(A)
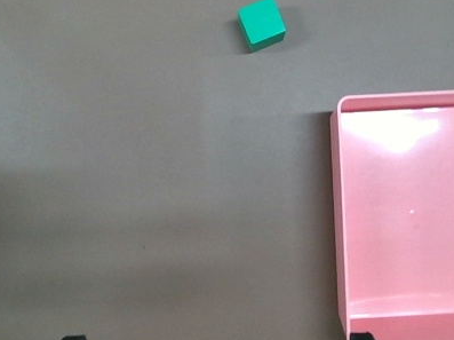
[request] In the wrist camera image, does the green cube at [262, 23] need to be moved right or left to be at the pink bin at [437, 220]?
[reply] right
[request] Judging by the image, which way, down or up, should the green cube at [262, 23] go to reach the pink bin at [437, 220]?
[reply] down
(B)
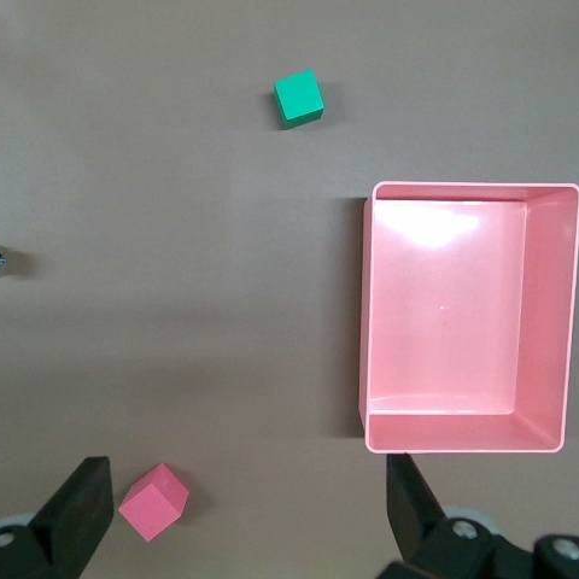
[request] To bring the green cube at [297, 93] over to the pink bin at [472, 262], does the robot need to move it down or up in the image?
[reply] down
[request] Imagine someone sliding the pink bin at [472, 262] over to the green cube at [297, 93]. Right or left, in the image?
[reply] left
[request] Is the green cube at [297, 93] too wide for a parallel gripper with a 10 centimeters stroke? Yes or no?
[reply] no
